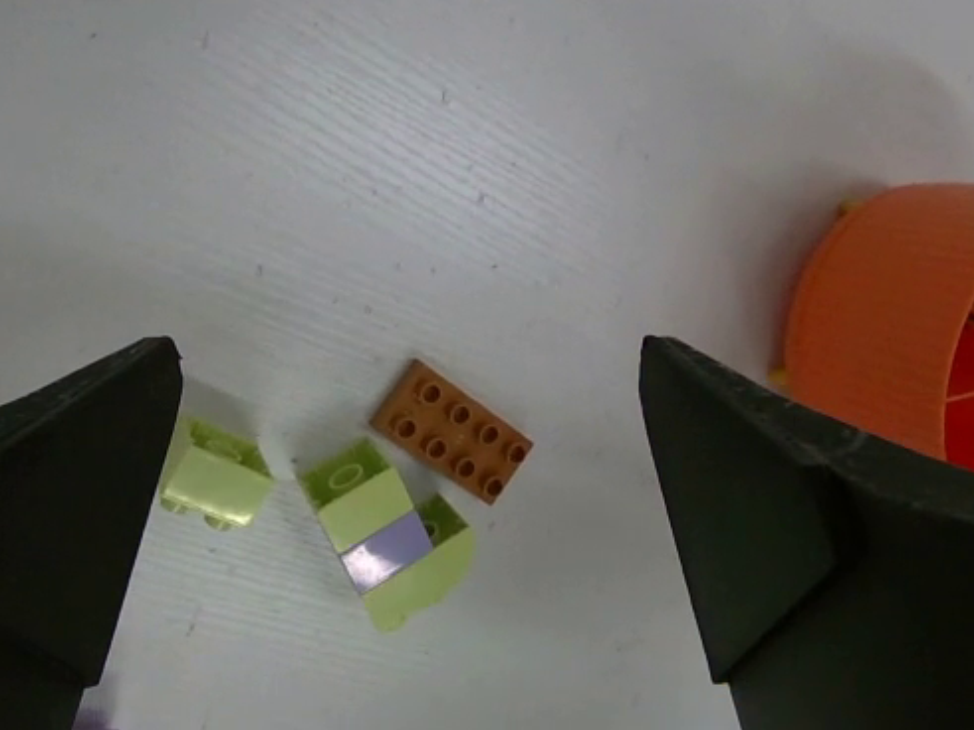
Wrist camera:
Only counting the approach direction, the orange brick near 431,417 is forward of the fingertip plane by 2.5 inches.
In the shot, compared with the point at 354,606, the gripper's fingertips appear higher.
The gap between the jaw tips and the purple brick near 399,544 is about 6.1 inches.
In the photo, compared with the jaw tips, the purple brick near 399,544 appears lower.
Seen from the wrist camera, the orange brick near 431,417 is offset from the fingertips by 0.2 inches to the right.
